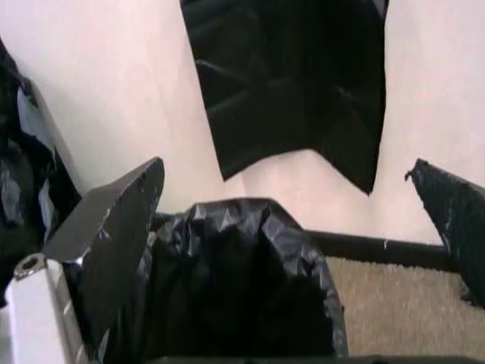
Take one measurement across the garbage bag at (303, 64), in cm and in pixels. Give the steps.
True size ≈ 25.3 cm
Edges: (195, 59), (383, 68)
Size in the image = √((383 - 195)² + (68 - 59)²) = 188 px
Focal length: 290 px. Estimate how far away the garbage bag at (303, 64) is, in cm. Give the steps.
Distance = focal length · true size / size in the image = 290 · 25.3 / 188 = 39.0 cm
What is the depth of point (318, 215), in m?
0.613
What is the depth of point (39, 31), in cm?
55.7
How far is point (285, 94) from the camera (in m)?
0.485
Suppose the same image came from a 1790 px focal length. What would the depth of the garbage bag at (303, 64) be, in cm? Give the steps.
Distance = focal length · true size / size in the image = 1790 · 25.3 / 188 = 240.9 cm
